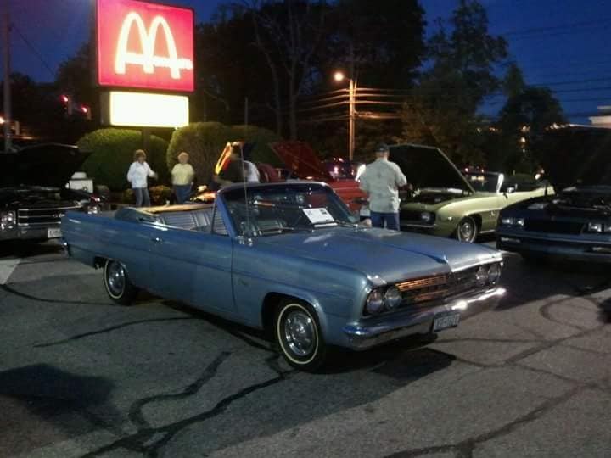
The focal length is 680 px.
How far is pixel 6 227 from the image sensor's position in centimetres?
1040

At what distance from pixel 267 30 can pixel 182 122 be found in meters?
21.4

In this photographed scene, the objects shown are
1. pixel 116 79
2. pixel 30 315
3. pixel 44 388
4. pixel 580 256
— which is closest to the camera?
pixel 44 388

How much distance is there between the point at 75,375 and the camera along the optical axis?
508 cm

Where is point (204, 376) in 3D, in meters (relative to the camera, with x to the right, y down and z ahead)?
(-0.75, 1.09, 5.04)

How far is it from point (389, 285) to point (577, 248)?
191 inches

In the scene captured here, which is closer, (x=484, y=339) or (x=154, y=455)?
(x=154, y=455)

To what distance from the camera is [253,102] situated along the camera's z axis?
42.2 meters

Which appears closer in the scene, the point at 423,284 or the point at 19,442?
the point at 19,442

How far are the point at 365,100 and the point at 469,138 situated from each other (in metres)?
8.65

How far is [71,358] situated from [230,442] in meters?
2.18

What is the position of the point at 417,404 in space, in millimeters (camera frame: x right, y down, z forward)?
(735, 1145, 4438)

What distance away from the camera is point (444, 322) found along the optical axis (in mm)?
4957

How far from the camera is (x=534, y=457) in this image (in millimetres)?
3641

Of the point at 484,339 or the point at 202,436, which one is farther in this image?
the point at 484,339

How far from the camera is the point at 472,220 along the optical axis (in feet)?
37.9

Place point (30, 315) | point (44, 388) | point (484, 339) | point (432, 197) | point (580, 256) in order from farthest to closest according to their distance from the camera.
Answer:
point (432, 197), point (580, 256), point (30, 315), point (484, 339), point (44, 388)

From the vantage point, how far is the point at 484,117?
33375 mm

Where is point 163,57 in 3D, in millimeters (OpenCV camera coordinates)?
(-4091, -4945, 19547)

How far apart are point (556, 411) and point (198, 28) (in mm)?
39304

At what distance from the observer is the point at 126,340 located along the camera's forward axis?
6.01 meters

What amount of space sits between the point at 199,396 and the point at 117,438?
76 cm

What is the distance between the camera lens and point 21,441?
3.92 m
